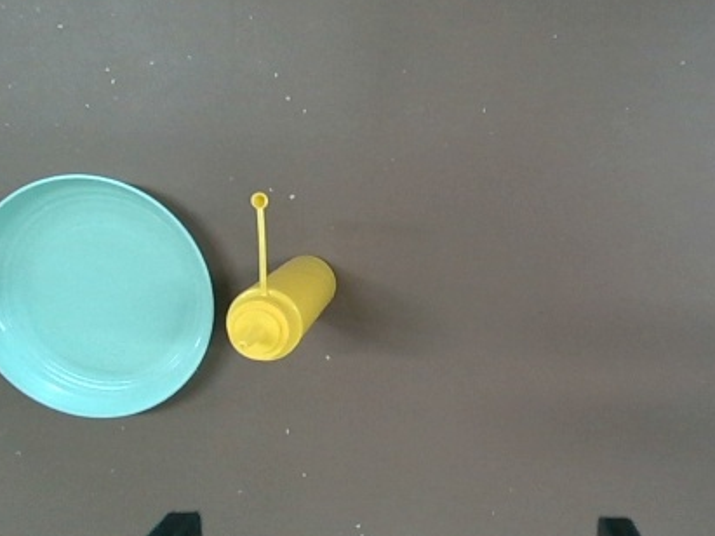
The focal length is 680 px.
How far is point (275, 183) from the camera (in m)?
0.542
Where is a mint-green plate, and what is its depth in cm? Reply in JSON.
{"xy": [87, 284], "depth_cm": 55.1}
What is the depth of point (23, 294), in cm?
54.9
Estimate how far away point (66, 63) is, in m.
0.523
